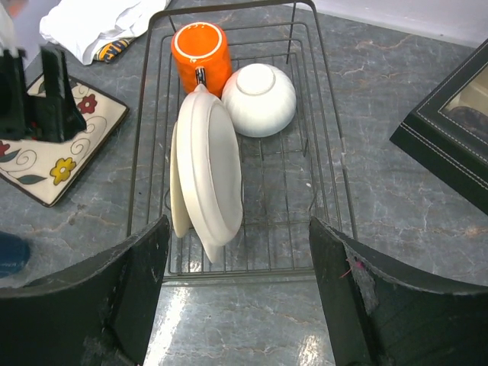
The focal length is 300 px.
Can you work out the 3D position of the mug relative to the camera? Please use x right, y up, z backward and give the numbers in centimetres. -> (-6.2, 18.8, -42.4)
